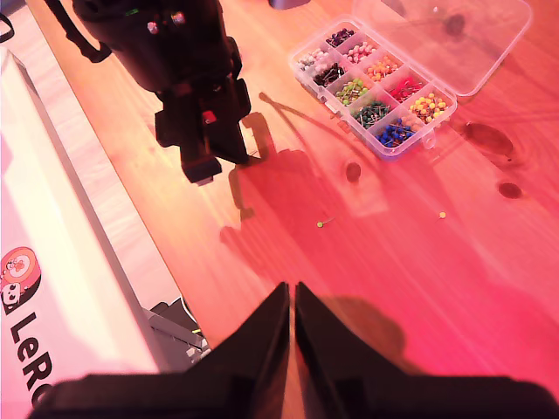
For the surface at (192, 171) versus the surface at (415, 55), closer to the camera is the surface at (192, 171).
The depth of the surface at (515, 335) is 0.225 m.
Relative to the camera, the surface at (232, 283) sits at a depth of 0.273 m.
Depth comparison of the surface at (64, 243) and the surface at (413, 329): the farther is the surface at (64, 243).
